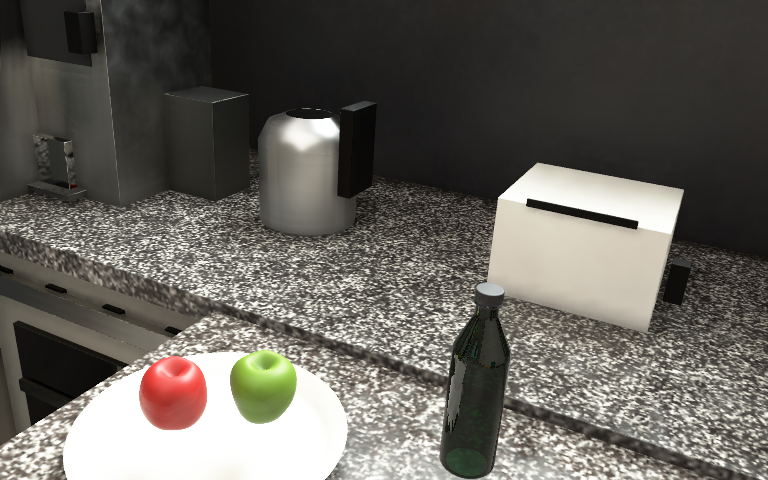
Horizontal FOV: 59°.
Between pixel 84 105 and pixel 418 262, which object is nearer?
pixel 418 262

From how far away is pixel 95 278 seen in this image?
125.5 cm

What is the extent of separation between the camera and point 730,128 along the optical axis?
4.507ft

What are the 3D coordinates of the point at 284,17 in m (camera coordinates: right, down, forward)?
(-0.258, -0.577, 1.753)

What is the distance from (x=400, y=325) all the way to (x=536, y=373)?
229 millimetres

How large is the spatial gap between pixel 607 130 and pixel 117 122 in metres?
1.05

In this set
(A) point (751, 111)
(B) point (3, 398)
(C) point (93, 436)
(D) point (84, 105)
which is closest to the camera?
(C) point (93, 436)

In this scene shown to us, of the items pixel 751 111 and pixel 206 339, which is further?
pixel 751 111

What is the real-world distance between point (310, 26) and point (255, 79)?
0.23 meters

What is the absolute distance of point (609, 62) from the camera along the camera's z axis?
1436mm

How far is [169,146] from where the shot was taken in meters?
1.57

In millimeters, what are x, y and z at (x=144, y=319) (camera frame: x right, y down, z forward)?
(-458, 152, 1293)

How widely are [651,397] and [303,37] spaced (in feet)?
4.06

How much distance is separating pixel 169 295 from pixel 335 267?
302mm

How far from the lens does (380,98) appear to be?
1705 millimetres

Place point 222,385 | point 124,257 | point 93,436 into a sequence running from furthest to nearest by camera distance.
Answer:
point 124,257
point 222,385
point 93,436

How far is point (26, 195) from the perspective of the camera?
1.52 metres

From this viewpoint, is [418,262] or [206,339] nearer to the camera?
[206,339]

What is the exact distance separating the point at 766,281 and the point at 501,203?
1.979 ft

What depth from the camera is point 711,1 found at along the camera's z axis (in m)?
1.32

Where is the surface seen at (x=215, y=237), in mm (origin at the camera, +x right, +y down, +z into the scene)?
(-342, -5, 1372)

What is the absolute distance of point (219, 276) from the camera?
1.21m

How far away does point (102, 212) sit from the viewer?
4.782ft
